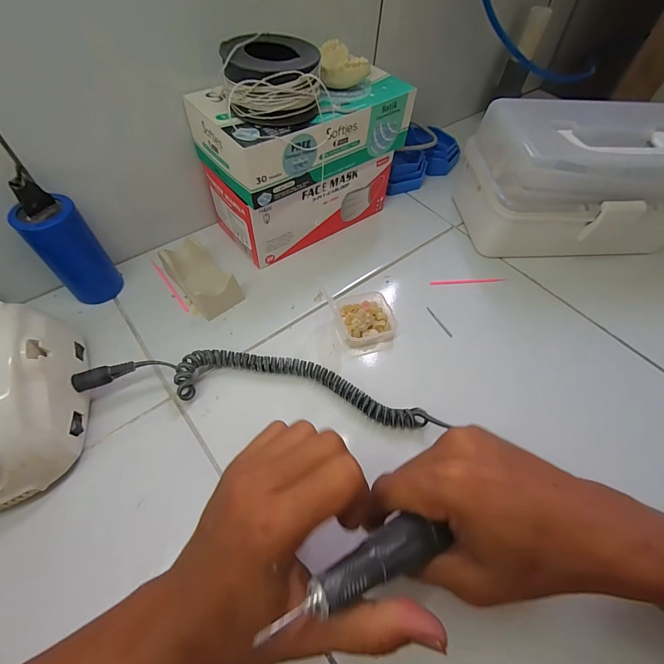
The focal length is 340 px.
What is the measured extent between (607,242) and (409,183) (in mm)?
260

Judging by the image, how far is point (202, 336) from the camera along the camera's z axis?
347 millimetres

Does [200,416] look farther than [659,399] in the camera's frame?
No

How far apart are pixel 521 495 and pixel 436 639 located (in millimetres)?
77

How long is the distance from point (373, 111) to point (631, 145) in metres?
0.302

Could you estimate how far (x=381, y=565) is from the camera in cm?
16.8

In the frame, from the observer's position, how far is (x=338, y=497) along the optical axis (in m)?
0.167

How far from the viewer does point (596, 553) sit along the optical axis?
171mm

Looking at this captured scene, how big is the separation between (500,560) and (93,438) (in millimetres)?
307

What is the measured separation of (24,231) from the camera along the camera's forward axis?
28.1 centimetres

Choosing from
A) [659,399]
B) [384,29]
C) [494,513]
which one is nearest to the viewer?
[494,513]

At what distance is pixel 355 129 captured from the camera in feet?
1.105

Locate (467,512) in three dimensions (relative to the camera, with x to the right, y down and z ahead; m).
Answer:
(0.069, 0.092, 0.174)

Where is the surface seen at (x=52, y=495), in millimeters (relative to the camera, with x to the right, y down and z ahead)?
(-210, 123, 256)

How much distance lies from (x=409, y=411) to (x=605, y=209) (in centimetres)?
30.9

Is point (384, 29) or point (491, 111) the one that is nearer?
point (491, 111)

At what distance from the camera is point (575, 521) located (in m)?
0.173

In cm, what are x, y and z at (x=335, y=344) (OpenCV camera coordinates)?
(0.3, 1.2, 35.1)

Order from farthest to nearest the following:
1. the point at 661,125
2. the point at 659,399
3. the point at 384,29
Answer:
1. the point at 384,29
2. the point at 661,125
3. the point at 659,399

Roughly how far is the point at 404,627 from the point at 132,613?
14.7 centimetres

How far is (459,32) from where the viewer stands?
0.522 m

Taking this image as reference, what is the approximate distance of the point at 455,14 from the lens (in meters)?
0.505
